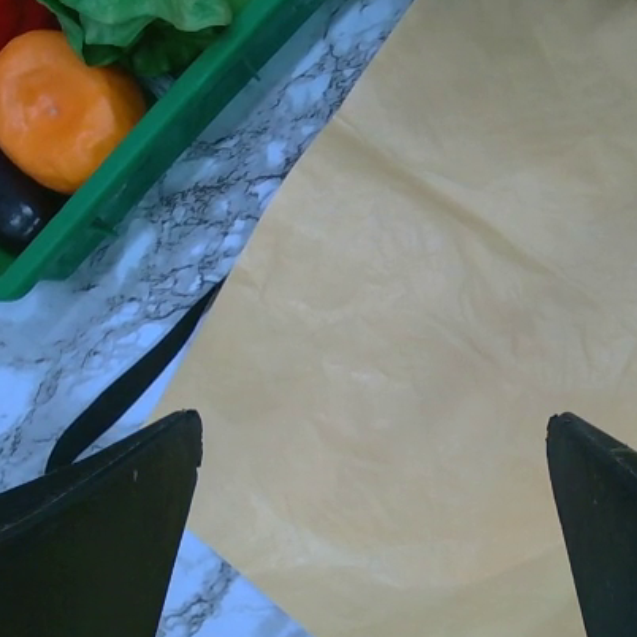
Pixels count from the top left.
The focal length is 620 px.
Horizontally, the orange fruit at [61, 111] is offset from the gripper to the left.
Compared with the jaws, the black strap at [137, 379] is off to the left.
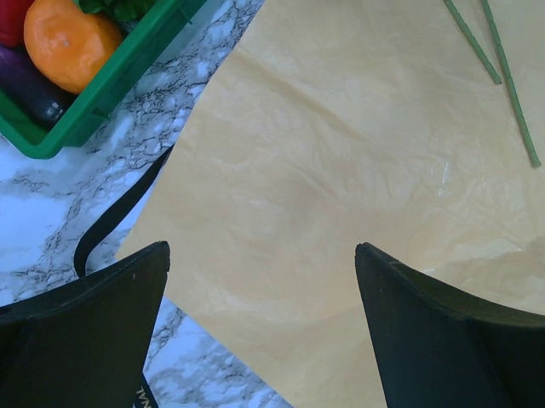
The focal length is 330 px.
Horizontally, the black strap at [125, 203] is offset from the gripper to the left.
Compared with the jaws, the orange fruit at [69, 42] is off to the left.
